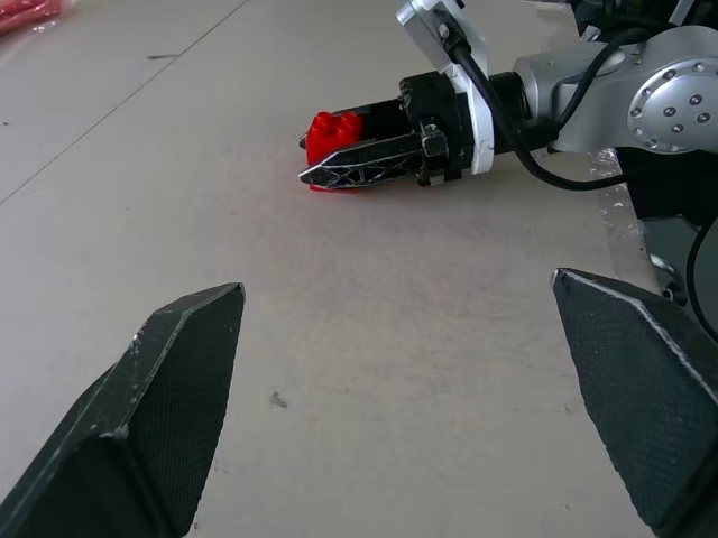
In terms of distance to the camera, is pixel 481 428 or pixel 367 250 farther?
pixel 367 250

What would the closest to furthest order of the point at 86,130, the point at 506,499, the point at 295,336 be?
the point at 506,499 < the point at 295,336 < the point at 86,130

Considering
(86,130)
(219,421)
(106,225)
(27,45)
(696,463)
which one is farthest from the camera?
(27,45)

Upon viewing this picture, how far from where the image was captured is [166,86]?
15.15 inches

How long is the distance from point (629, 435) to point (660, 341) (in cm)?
1.9

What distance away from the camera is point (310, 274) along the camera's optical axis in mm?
236

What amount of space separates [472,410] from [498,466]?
2.4 centimetres

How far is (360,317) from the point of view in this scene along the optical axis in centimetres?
21.7

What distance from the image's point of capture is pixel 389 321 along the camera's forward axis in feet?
0.709

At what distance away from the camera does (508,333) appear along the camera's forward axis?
0.686 feet

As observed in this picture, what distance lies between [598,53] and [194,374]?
262mm

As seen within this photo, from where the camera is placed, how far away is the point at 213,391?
8.4 cm

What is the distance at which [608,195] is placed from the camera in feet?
0.918

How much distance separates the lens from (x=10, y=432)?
177 millimetres

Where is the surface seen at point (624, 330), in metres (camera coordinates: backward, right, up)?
(-0.075, 0.045, -0.010)

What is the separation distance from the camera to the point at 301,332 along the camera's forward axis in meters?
0.211

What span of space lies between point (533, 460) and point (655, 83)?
198 mm

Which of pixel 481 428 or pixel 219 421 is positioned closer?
pixel 219 421

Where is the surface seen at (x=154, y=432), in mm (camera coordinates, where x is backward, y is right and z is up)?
(-63, -29, -23)

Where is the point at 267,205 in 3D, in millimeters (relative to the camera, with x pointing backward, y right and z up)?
(-275, -57, 40)

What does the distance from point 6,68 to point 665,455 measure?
21.60 inches

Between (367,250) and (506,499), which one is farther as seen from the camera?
(367,250)

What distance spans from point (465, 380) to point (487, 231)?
0.325 ft
